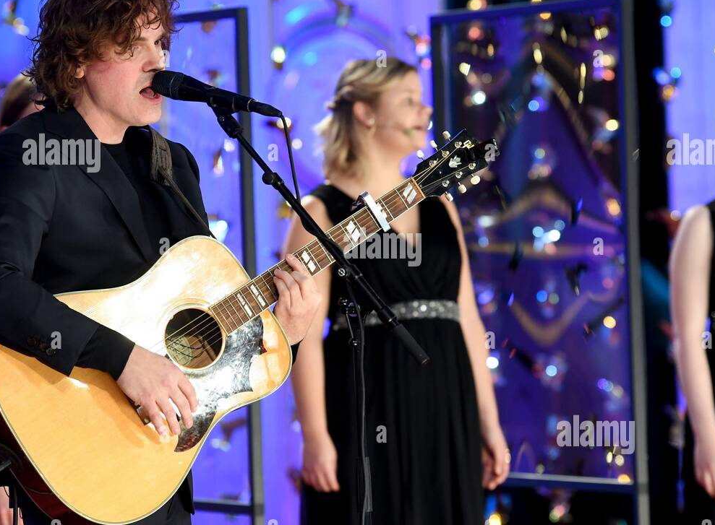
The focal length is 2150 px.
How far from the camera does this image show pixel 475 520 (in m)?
6.97

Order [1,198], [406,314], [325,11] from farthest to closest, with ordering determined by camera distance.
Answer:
[325,11] → [406,314] → [1,198]

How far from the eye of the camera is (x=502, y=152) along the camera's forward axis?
813 cm

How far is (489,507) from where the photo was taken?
28.4ft

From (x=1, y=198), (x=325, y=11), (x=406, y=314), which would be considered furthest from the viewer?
(x=325, y=11)

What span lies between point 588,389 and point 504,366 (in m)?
0.33

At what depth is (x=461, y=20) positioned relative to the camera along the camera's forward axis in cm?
768

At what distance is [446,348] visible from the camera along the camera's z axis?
7.01 meters

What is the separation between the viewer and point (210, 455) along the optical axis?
7931 mm

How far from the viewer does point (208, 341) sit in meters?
5.00

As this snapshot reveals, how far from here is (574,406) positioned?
7979 millimetres

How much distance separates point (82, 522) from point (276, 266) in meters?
1.02

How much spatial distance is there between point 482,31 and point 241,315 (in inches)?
124

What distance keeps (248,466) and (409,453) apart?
72cm

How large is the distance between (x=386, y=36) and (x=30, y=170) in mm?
4250

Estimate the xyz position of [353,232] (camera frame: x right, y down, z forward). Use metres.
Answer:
(-0.01, -0.07, 5.32)

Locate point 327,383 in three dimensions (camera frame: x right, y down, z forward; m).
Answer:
(-0.10, 0.40, 7.16)

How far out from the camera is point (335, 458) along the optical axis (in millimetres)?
7043

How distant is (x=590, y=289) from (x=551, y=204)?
0.35 meters

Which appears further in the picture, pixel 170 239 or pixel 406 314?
pixel 406 314

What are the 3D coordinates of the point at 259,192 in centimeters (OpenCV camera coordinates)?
(-39, -28, 870)

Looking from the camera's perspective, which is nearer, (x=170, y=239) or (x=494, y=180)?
(x=170, y=239)

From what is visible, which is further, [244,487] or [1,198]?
[244,487]
